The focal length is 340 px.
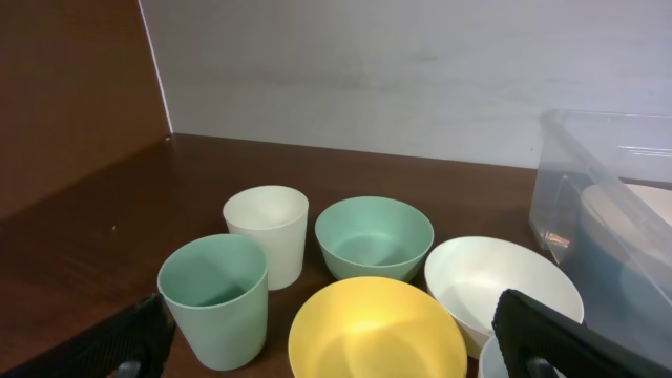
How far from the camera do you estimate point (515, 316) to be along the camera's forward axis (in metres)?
0.086

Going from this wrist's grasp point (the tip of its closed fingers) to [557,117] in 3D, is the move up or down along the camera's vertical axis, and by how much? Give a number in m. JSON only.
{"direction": "up", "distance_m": 0.117}

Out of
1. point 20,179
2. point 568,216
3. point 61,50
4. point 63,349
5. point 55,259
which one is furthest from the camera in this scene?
point 61,50

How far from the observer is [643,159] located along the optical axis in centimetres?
39.4

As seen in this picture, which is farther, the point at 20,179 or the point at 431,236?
the point at 20,179

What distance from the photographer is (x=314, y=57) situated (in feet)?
1.929

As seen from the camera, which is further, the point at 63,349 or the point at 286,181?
the point at 286,181

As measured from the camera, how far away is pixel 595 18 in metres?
0.464

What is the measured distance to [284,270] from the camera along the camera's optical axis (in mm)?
324

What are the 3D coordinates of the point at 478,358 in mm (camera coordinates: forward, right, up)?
(264, 110, -132)

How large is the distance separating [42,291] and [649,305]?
0.509 meters

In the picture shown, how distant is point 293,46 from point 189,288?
460 mm

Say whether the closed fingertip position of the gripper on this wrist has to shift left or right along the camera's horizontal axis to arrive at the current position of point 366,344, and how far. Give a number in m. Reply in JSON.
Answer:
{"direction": "right", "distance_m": 0.025}

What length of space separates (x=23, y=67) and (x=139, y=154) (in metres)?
0.210

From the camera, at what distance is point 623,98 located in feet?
1.626

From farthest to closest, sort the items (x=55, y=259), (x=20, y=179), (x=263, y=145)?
(x=263, y=145) > (x=20, y=179) > (x=55, y=259)

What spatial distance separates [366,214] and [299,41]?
1.145 ft

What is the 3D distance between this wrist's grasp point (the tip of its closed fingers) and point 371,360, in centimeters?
20.0

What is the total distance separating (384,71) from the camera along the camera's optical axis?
569 mm

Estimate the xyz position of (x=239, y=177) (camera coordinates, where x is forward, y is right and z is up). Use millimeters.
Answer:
(554, -158, 20)

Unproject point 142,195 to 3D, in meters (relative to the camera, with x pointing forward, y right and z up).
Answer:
(0.504, -0.290, -0.008)

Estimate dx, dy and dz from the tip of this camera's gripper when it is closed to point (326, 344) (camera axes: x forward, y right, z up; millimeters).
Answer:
(177, -8, -90)

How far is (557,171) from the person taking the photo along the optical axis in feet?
1.163

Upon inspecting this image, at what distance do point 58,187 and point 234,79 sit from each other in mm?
337

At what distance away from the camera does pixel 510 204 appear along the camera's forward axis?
18.76 inches

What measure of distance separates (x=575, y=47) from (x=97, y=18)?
0.745m

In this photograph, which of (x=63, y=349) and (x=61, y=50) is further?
(x=61, y=50)
